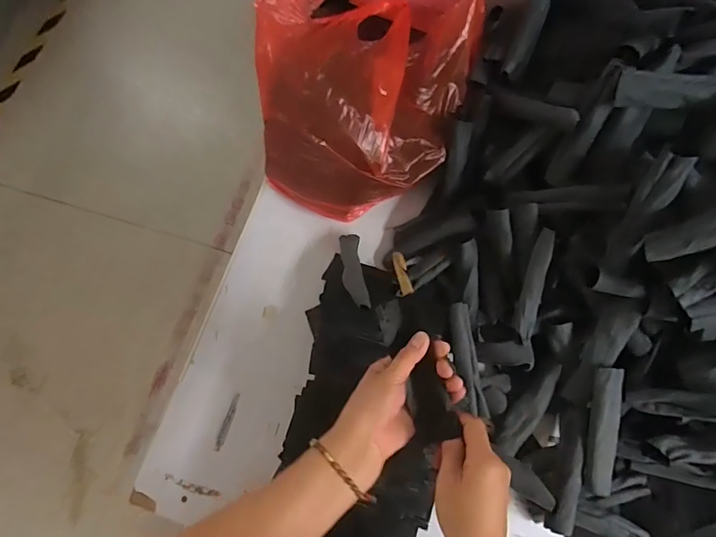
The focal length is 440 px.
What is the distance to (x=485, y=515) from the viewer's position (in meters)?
0.376

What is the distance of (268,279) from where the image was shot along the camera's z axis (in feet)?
2.226

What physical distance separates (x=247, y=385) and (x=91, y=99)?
5.240 ft

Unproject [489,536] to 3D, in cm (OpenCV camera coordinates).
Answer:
(11.1, 22.8, 37.1)

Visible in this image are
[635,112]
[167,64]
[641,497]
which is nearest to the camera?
[635,112]

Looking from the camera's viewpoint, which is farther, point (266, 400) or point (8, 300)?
point (8, 300)

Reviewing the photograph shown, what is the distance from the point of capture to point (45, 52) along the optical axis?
174.9 centimetres

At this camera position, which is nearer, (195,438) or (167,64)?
(195,438)

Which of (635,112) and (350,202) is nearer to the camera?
(635,112)

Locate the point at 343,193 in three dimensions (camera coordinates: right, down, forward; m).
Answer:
(-0.023, -0.115, 0.670)

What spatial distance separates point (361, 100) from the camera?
1.882 feet

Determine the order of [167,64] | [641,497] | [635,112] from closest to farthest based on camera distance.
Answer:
[635,112] → [641,497] → [167,64]

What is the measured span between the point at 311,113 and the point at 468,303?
0.337 m

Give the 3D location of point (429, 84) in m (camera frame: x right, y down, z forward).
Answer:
(0.100, -0.256, 0.607)

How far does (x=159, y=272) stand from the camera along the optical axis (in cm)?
178.9

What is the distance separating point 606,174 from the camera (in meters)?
0.533

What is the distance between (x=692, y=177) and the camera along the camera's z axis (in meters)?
0.457

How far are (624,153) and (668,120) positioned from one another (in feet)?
0.168

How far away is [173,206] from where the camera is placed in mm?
1789

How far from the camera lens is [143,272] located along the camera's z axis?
70.02 inches

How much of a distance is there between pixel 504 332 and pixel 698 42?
39.5 centimetres

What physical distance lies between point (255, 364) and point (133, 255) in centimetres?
137.4

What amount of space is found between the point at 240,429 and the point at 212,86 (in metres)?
1.502
